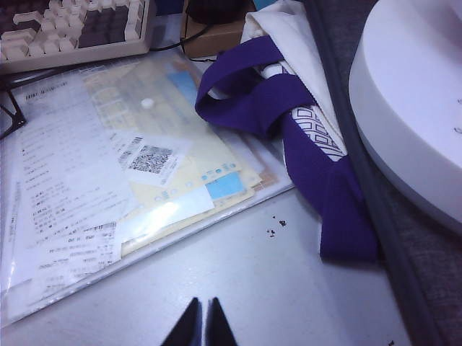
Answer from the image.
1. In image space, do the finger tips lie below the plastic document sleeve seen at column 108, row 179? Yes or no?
Yes.
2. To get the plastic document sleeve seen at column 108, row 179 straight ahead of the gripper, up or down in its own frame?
Shift down.
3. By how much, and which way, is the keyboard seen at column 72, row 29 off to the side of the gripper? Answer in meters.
Probably 0.211m to the left.
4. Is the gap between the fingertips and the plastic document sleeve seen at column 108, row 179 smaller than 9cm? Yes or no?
No.
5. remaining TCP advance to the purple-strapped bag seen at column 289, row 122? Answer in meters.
About 0.163m.
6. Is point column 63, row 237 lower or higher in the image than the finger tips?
Point column 63, row 237 is higher in the image.
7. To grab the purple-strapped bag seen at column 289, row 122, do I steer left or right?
It's right for the purple-strapped bag seen at column 289, row 122.
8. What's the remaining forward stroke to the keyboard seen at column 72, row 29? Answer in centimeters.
The keyboard seen at column 72, row 29 is 39.5cm ahead.
